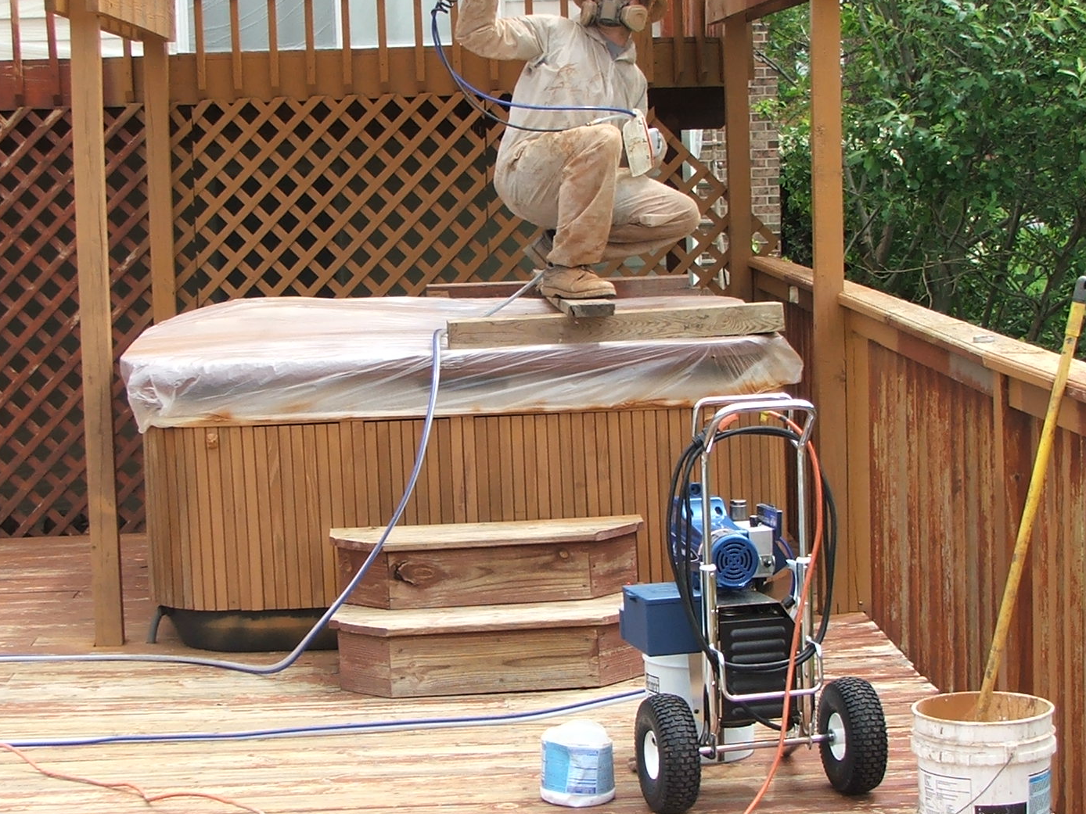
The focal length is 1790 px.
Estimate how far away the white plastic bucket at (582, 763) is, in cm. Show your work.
Edges: (577, 720), (577, 807)
Real size ≈ 19.1 cm
Apparent size = 807 - 720 = 87 px
Distance from the camera = focal length * real size / apparent size = 1790 * 19.1 / 87 = 393.0 cm
